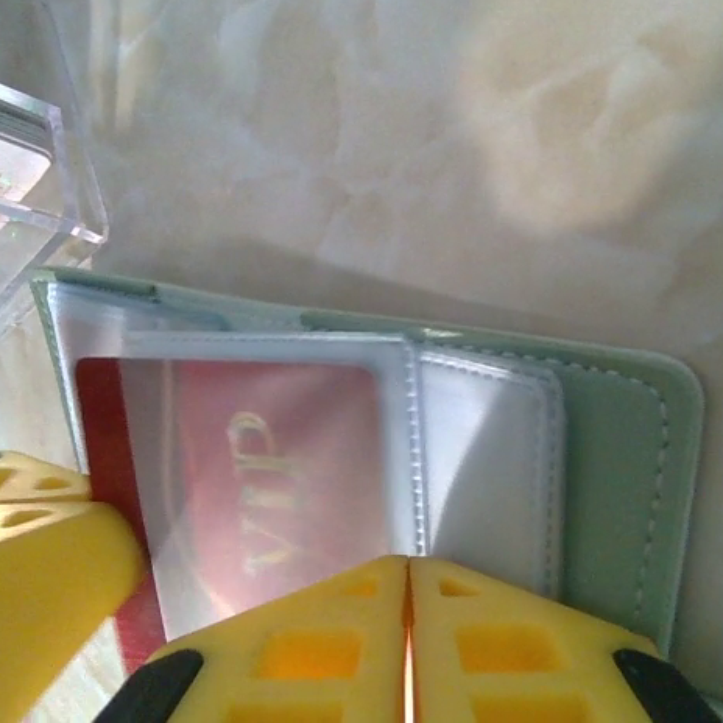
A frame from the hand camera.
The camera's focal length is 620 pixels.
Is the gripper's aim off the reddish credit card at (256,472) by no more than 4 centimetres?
yes
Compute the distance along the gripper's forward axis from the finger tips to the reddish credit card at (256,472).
1.6 centimetres
